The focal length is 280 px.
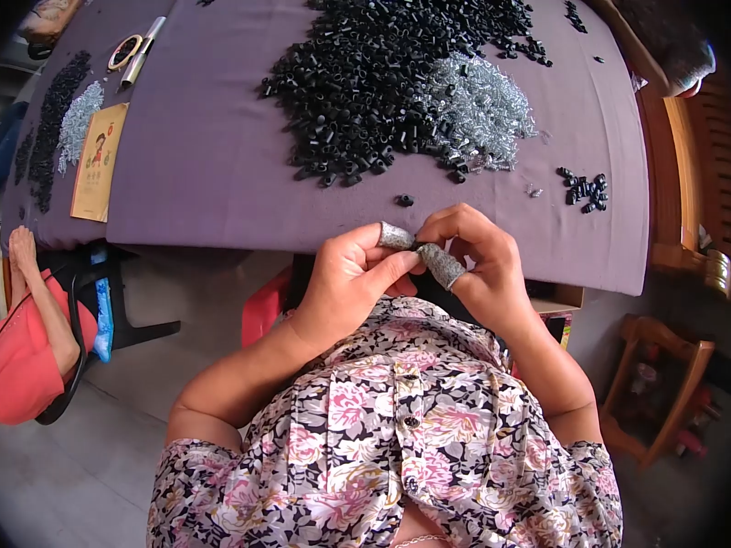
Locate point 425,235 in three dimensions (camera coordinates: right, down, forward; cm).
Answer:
(5.1, -3.3, 23.3)

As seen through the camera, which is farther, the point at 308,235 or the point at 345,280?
the point at 308,235

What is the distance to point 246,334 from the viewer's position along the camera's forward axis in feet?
1.15

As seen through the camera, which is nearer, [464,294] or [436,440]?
[436,440]

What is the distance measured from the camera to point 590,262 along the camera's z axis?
0.31 meters

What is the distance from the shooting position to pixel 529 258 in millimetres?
308

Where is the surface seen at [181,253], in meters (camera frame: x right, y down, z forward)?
(-0.660, -0.082, 0.853)

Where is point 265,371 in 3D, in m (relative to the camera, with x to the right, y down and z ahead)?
(-0.093, 0.090, 0.238)

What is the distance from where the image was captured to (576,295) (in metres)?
0.69

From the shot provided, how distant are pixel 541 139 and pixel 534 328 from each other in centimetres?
25.2

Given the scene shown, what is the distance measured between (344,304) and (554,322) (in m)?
0.84

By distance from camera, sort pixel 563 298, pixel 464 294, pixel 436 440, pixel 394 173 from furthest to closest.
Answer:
pixel 563 298 → pixel 394 173 → pixel 464 294 → pixel 436 440

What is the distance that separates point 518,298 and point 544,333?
0.06 m

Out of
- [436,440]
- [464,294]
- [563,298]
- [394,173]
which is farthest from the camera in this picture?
[563,298]

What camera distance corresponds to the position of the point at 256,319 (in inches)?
14.06

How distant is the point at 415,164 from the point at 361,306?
0.17 metres

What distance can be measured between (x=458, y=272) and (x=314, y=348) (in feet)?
0.44

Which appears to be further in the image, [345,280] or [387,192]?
[387,192]

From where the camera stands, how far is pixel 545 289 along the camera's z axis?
0.82 m

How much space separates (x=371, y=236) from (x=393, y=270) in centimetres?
3.4

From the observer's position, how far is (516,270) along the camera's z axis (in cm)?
20.6

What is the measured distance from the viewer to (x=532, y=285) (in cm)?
81.4

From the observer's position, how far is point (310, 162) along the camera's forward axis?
279 millimetres
